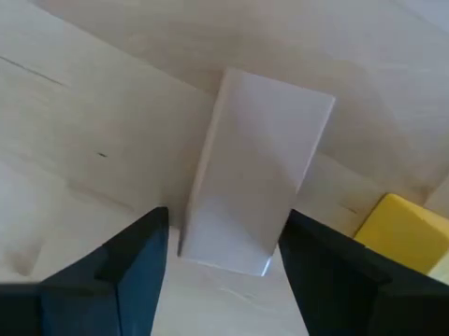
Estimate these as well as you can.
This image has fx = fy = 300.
Question: Turning the camera which way, right or left, would fail to move the yellow block seen at (423, 237) toward the centre of the frame? Format: JSON
Answer: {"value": "left"}

Question: Would a line sliding down from the top of the photo reach the yellow block seen at (423, 237) before the plain bar-shaped block seen at (259, 173)? Format: JSON
Answer: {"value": "no"}

Question: Which word wrongly describes where the yellow block seen at (423, 237) is relative to the plain bar-shaped block seen at (259, 173), left or right? Format: JSON
Answer: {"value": "left"}

